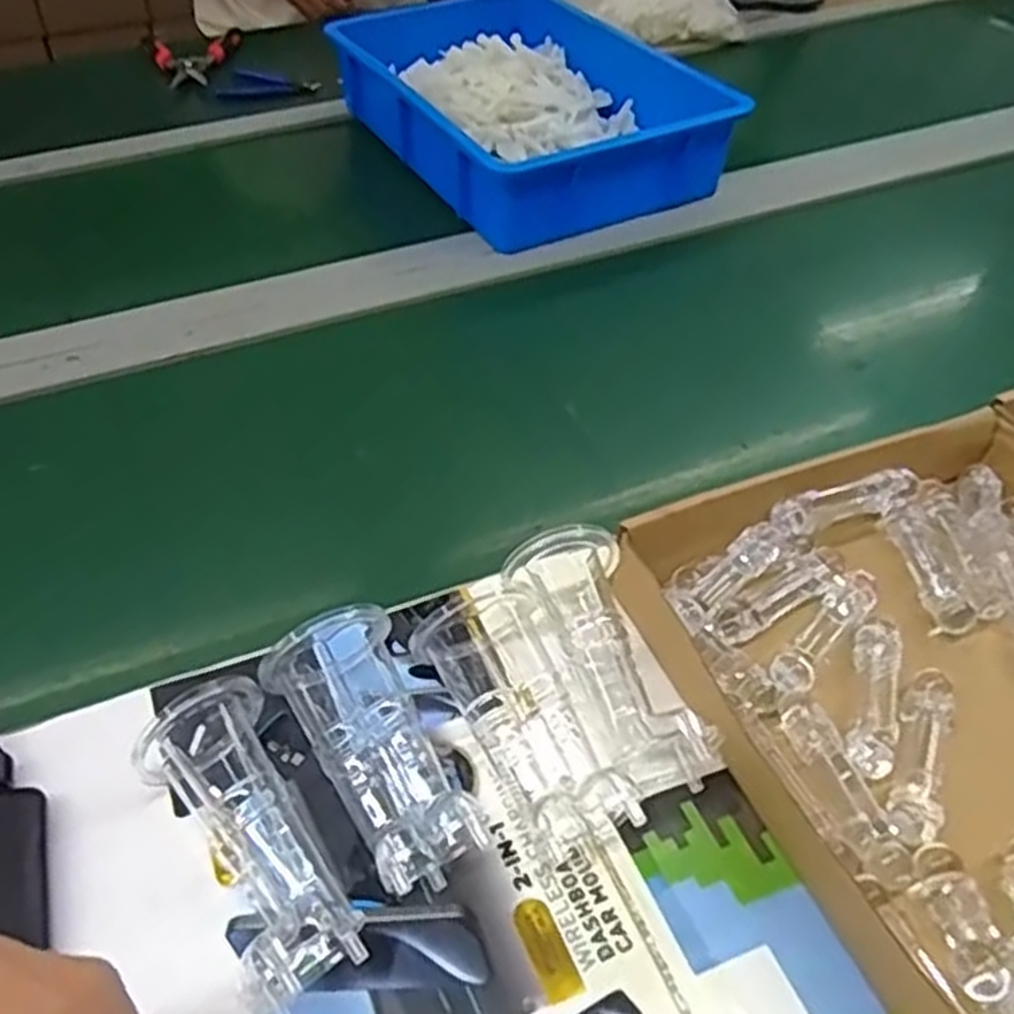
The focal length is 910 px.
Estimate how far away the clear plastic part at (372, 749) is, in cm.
45.2
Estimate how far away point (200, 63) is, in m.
1.195
